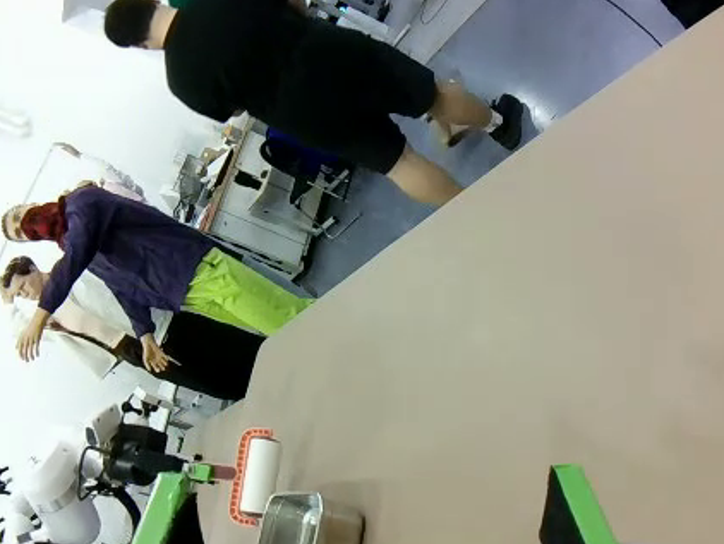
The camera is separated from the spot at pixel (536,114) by 2208 millimetres.
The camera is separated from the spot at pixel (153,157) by 4722 millimetres.
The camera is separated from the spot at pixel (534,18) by 2516 millimetres.
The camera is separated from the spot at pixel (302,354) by 1006 millimetres.
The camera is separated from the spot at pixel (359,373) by 770 millimetres.
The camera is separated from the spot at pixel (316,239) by 4388 millimetres.
